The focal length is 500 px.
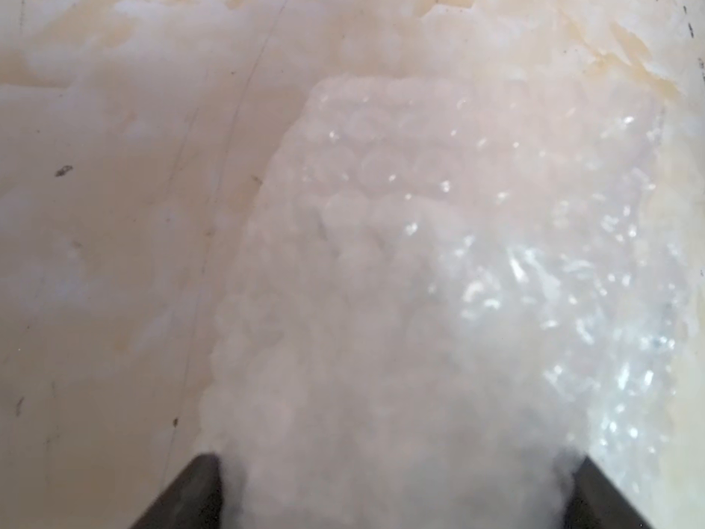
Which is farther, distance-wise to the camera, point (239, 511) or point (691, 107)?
point (691, 107)

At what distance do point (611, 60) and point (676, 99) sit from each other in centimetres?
4.3

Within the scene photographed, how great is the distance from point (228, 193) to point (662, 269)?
179 mm

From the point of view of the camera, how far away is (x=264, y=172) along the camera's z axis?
15.1cm

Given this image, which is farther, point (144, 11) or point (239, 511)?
point (144, 11)

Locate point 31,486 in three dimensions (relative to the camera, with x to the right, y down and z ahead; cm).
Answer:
(-7.3, 4.7, 12.7)

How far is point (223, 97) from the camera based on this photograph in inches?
5.87

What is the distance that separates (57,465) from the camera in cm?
12.9

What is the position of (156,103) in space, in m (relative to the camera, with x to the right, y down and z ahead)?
(-0.056, -0.044, 0.143)

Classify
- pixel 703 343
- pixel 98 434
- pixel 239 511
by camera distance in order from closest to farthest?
pixel 239 511 < pixel 98 434 < pixel 703 343

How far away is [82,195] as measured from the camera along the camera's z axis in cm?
13.5

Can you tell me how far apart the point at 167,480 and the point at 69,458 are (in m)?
0.02

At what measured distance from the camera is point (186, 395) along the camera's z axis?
139mm

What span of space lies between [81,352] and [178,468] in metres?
0.04

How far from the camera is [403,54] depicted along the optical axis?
173 millimetres

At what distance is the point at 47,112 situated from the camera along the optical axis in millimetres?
134

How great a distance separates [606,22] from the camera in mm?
214

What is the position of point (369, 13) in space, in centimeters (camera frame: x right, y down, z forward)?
(0.6, -8.4, 17.0)

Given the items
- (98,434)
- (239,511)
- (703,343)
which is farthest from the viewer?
(703,343)

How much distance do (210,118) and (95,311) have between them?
0.06m

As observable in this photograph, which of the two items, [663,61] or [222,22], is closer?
[222,22]

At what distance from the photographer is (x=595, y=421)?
184mm

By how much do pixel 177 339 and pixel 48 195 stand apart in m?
0.05
